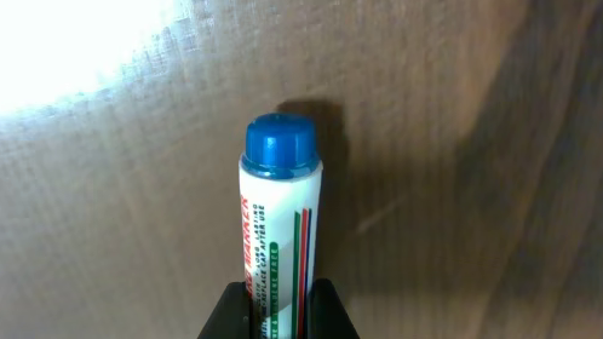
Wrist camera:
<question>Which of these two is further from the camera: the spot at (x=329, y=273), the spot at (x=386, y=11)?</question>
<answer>the spot at (x=329, y=273)</answer>
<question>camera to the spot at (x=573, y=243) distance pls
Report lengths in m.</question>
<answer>0.100 m</answer>
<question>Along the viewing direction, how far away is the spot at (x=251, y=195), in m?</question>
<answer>0.072 m</answer>
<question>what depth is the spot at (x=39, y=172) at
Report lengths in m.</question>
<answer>0.091 m</answer>
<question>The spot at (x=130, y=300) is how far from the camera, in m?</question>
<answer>0.110 m</answer>
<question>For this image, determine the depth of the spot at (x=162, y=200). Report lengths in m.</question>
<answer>0.095 m</answer>
